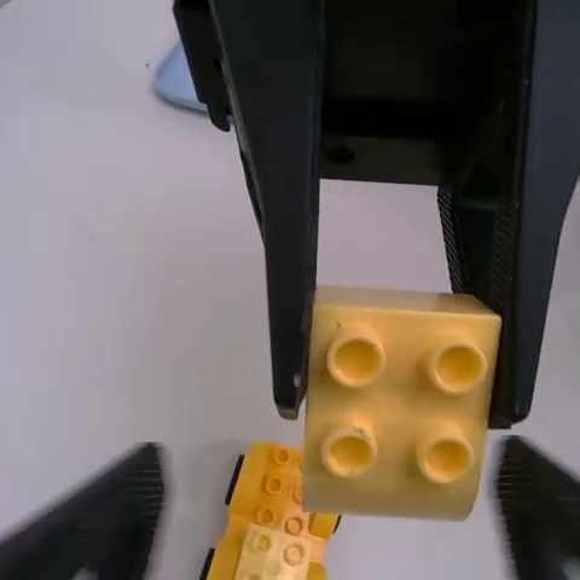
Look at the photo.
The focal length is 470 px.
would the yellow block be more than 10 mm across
Yes

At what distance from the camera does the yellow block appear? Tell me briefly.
Somewhere near 80 mm.

